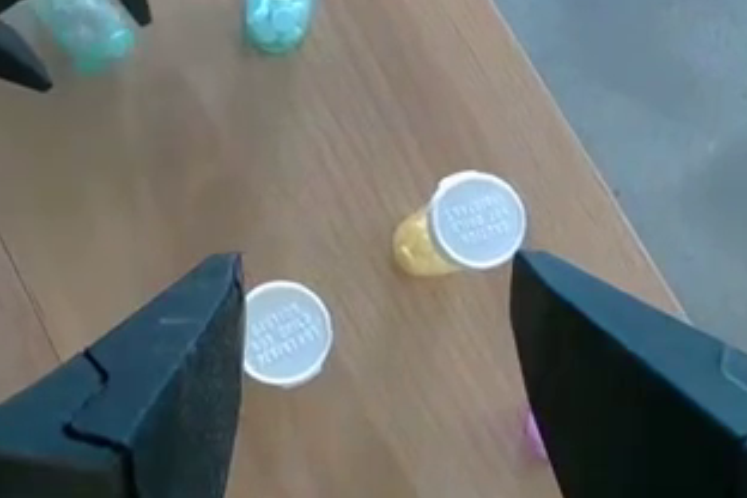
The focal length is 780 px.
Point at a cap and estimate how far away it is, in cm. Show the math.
Pixel: (288, 324)
Opposite edges: (288, 281), (288, 386)
Apparent size = 386 − 281 = 105 px
Physical size ≈ 2.6 cm
Distance from the camera = focal length × physical size / apparent size = 780 × 2.6 / 105 = 19.3 cm
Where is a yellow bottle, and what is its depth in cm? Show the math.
Pixel: (463, 233)
Opposite edges: (451, 175), (463, 268)
Apparent size = √((463 − 451)² + (268 − 175)²) = 94 px
Physical size ≈ 2.5 cm
Distance from the camera = focal length × physical size / apparent size = 780 × 2.5 / 94 = 20.7 cm
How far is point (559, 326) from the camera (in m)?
0.09
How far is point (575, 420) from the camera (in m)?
0.09
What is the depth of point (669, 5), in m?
1.43
